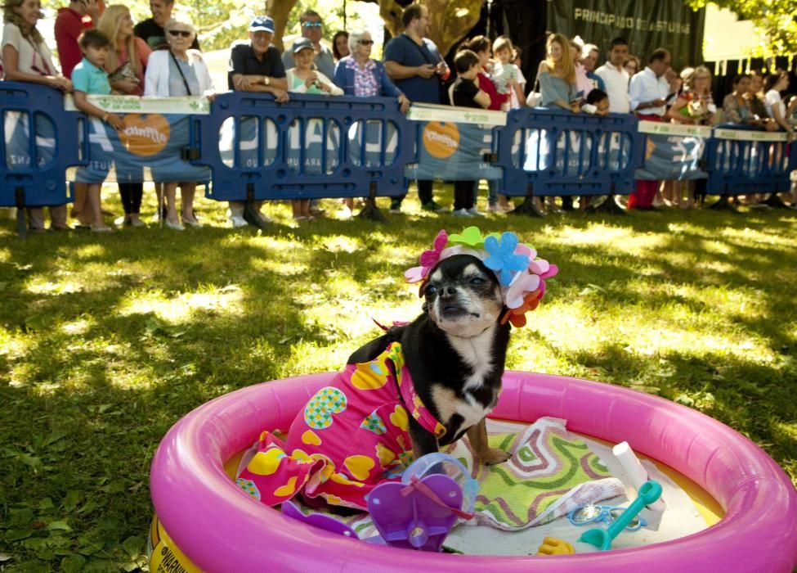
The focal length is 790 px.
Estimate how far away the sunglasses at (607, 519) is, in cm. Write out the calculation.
Endpoints: (566, 516), (646, 523)
Real size ≈ 30.0 cm
Size in the image = √((646 - 566)² + (523 - 516)²) = 80 px
Distance from the camera = focal length × real size / size in the image = 790 × 30.0 / 80 = 296.2 cm
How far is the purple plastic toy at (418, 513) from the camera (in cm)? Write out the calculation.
Endpoints: (369, 513), (469, 513)
Real size ≈ 31.3 cm
Size in the image = 469 - 369 = 100 px
Distance from the camera = focal length × real size / size in the image = 790 × 31.3 / 100 = 247.3 cm
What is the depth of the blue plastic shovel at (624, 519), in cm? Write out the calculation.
Endpoints: (591, 546), (662, 487)
Real size ≈ 30.1 cm
Size in the image = √((662 - 591)² + (546 - 487)²) = 92 px
Distance from the camera = focal length × real size / size in the image = 790 × 30.1 / 92 = 258.5 cm
